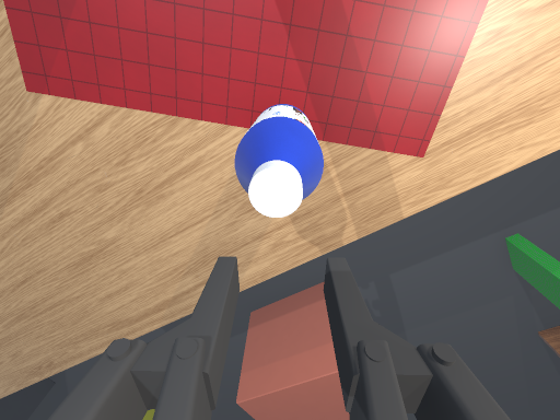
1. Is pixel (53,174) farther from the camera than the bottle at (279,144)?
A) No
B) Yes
B)
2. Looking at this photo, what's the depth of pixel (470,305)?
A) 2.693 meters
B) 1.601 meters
B)
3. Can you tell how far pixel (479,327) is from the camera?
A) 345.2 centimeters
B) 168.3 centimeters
B)
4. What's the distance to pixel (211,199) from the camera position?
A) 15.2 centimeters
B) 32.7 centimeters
B)
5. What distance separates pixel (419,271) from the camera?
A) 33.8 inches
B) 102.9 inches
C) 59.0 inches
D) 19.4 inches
C)
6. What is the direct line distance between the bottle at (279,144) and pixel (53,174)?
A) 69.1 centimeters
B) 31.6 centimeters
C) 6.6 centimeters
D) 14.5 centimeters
B)
